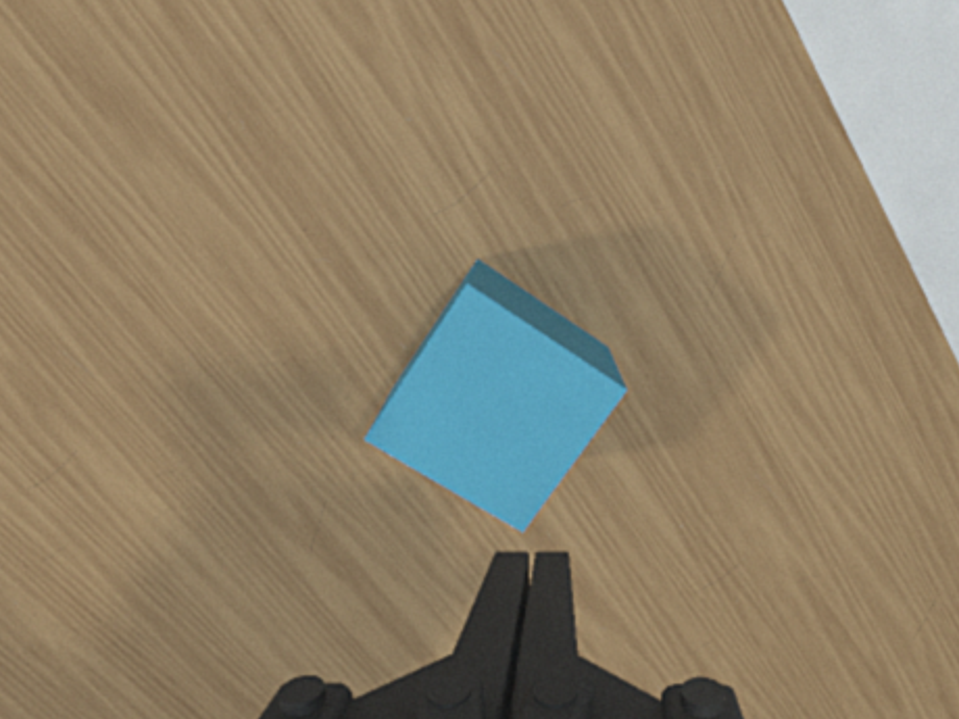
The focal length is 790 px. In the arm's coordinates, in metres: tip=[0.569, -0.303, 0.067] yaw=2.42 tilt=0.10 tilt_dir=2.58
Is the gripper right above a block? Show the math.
Block: pixel (499, 399)
Going straight down, the gripper lands at: (528, 413)
Gap right in the picture ≈ -0.008 m
Gap up in the picture ≈ 0.005 m
Picture right, in the arm's axes = (cos(yaw), sin(yaw)) = (cos(2.42), sin(2.42)) = (-0.751, 0.661)
Picture up, in the arm's axes = (-sin(yaw), cos(yaw)) = (-0.661, -0.751)
Move = gap right * picture right + gap up * picture up = -0.008 * (-0.751, 0.661) + 0.005 * (-0.661, -0.751) = (0.003, -0.009) m
Target = tip + move = (0.569, -0.303) + (0.003, -0.009) = (0.572, -0.312) m
Distance to move = sqrt(0.003^2 + (-0.009)^2) = 0.009 m
Lined up (within 0.02 m)? 0.009 < 0.02, so yes
